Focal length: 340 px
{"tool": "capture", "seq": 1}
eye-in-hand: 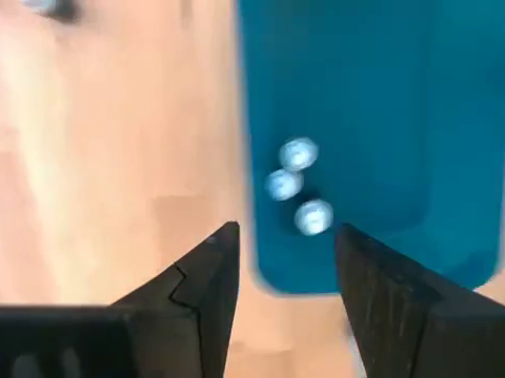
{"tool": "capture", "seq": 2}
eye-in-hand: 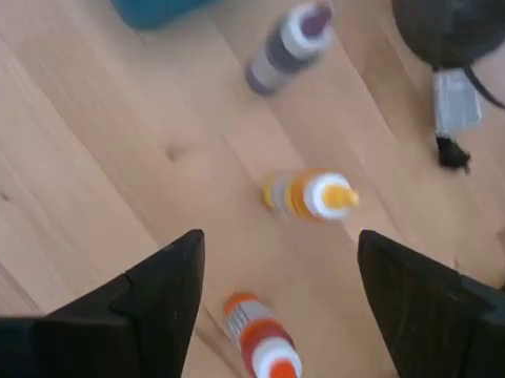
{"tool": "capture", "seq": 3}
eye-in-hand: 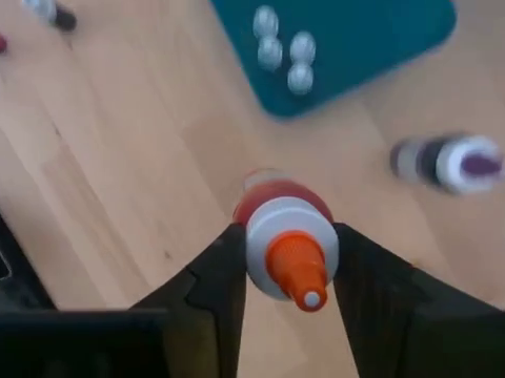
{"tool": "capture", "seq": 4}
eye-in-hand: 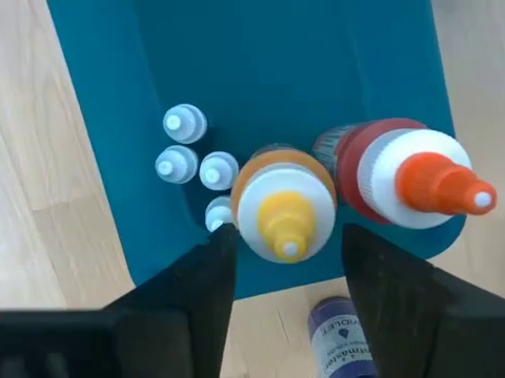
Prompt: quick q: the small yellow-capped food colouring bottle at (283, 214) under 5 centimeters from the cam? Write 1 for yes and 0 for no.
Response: 0

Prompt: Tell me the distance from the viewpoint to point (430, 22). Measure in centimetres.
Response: about 17.2 centimeters

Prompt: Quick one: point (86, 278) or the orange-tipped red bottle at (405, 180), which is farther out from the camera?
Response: point (86, 278)

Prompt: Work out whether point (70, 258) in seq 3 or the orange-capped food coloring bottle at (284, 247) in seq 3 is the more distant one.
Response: point (70, 258) in seq 3

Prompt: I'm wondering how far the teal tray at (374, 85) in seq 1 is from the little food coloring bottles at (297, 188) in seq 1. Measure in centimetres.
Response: about 8.2 centimeters

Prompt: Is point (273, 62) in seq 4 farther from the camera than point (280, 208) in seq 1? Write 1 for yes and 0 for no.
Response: 0

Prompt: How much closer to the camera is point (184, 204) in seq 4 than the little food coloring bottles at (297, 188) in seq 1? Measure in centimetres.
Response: 3.6 centimeters

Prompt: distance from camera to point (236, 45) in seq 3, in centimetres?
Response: about 27.5 centimeters

